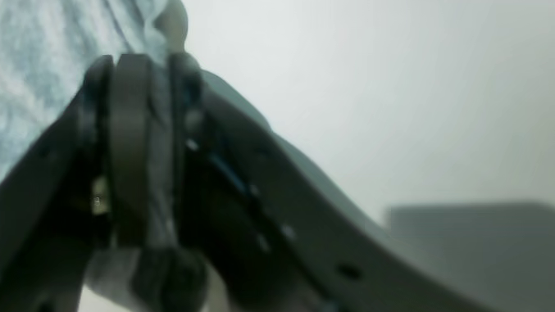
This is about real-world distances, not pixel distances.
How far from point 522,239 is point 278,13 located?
73 millimetres

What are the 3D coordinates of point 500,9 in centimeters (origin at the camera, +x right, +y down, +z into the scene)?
(4.6, -3.2, 10.5)

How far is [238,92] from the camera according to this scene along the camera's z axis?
116mm

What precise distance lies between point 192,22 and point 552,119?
0.083 m

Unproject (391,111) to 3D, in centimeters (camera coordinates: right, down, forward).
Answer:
(2.5, -1.0, 11.0)

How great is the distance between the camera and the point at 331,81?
0.367 ft

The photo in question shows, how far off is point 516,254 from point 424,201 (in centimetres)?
2.0

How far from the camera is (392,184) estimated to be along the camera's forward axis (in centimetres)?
11.1

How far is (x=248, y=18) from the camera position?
0.376ft

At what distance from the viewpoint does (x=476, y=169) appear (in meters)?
0.108

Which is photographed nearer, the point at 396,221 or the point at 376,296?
the point at 376,296

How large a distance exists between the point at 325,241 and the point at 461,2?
69 mm

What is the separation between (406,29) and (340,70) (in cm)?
1.7

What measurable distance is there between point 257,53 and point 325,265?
6.7cm

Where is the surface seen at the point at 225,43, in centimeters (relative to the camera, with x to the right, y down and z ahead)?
(-1.4, -2.9, 11.6)

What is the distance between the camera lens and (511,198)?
108 mm

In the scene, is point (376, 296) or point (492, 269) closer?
point (376, 296)

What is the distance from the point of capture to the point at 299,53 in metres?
0.113

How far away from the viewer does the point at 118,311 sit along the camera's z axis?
125 millimetres

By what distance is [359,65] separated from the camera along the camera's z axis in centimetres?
11.0
